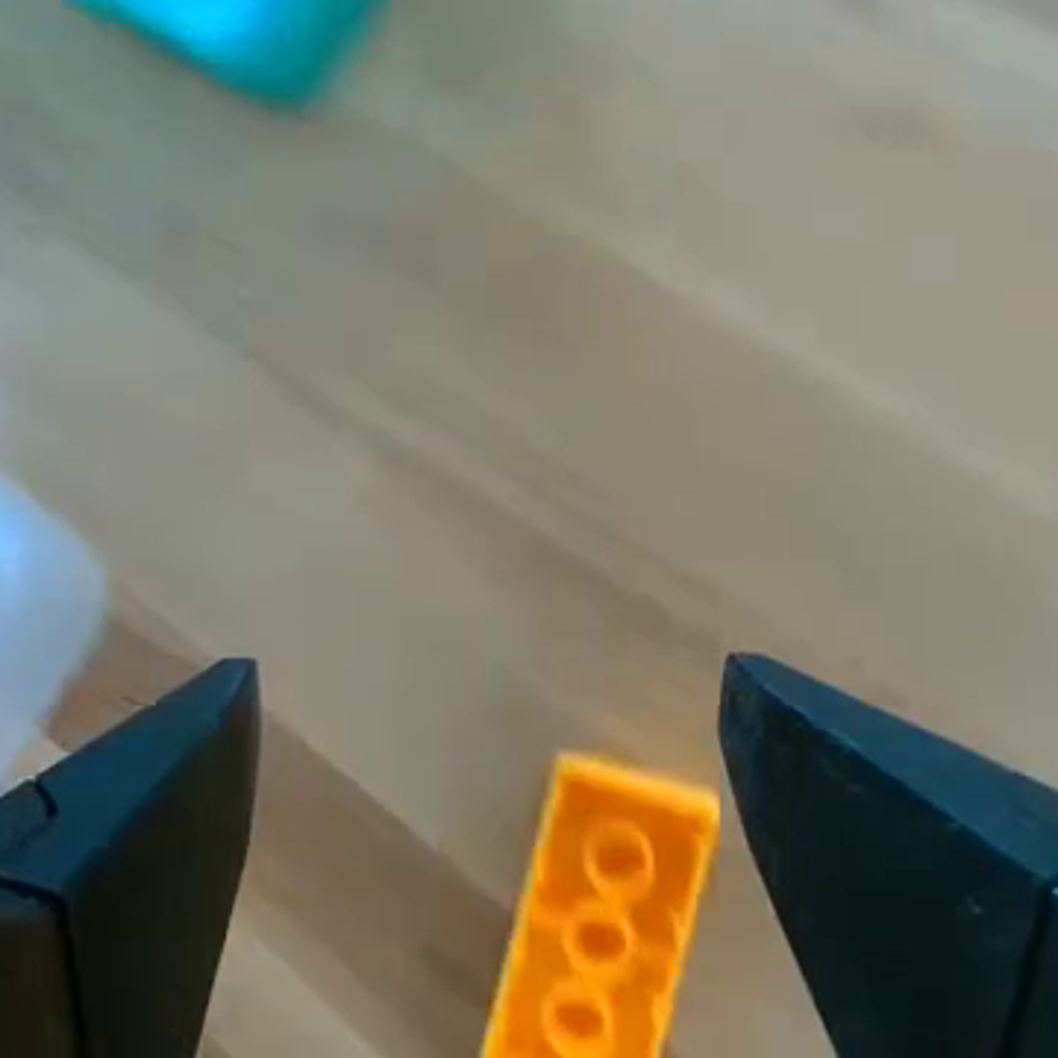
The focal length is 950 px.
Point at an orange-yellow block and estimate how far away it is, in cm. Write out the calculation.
Pixel: (606, 900)
Edge pixels: (517, 900), (688, 944)
Size in the image = sqrt((688 - 517)^2 + (944 - 900)^2) = 177 px
True size ≈ 3.3 cm
Distance = focal length * true size / size in the image = 950 * 3.3 / 177 = 17.7 cm
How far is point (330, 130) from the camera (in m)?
0.244
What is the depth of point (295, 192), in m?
0.245
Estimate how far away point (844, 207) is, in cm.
20.7
